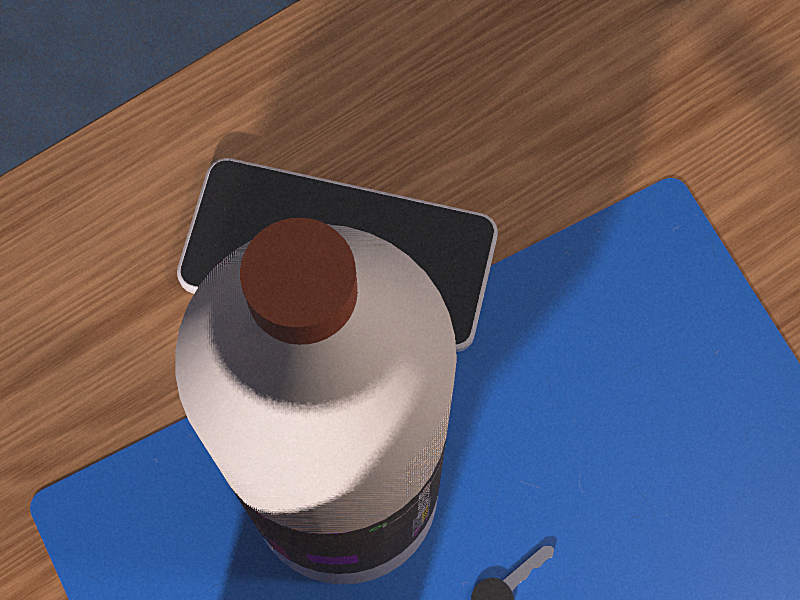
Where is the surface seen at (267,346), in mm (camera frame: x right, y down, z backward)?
(-36, 13, -376)

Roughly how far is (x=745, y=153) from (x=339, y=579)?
0.300 metres

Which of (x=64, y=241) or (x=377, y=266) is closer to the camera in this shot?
(x=377, y=266)

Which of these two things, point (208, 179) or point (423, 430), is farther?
point (208, 179)

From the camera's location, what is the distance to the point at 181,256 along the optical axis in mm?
680

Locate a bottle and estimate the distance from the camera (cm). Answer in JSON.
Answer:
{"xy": [323, 394], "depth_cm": 38.6}

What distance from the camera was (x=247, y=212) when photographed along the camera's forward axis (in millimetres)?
686

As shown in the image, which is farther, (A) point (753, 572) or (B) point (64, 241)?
(B) point (64, 241)

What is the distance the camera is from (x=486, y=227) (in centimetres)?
68.3

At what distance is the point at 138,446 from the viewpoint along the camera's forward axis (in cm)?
65.7

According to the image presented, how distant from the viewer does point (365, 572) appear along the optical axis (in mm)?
607

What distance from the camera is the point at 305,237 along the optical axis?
1.175ft

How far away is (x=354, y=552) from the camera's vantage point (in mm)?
541

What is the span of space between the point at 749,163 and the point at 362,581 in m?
0.289

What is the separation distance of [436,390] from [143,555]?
10.80 inches

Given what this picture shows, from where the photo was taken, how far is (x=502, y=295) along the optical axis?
0.681m

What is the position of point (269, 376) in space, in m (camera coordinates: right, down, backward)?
(-0.036, 0.021, -0.383)

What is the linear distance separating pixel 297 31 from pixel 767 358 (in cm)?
29.5
